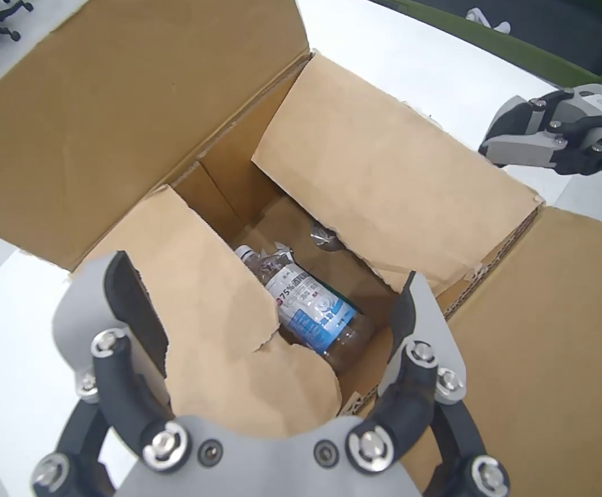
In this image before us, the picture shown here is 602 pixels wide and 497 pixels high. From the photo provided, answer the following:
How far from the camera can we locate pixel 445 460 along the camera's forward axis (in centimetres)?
7.3

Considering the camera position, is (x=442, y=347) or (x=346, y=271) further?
(x=346, y=271)

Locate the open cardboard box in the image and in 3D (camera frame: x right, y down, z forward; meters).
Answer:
(116, 100), at (-0.136, -0.110, 0.187)

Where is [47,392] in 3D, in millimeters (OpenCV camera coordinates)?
(-369, 210, 333)

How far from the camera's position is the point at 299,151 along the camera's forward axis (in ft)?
0.93

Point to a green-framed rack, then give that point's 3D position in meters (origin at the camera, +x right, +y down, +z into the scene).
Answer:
[487, 4], at (0.500, -0.652, 0.734)

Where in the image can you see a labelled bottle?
(315, 311)

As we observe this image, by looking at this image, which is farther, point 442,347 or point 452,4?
point 452,4

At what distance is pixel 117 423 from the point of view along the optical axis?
0.186 feet

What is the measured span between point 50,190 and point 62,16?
2.65 meters

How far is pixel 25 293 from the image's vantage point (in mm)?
383

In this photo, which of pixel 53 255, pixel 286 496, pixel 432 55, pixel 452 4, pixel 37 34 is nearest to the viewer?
pixel 286 496

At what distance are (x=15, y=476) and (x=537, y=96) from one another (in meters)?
0.95

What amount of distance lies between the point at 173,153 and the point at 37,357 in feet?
1.30

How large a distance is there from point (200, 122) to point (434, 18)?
2.605 ft

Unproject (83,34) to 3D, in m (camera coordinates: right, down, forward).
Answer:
(-0.139, -0.139, 0.156)

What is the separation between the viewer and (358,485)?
0.174 feet

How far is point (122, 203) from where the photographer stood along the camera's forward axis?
22.1 cm

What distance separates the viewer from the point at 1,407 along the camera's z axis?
1.076 feet

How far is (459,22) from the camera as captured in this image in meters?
0.69
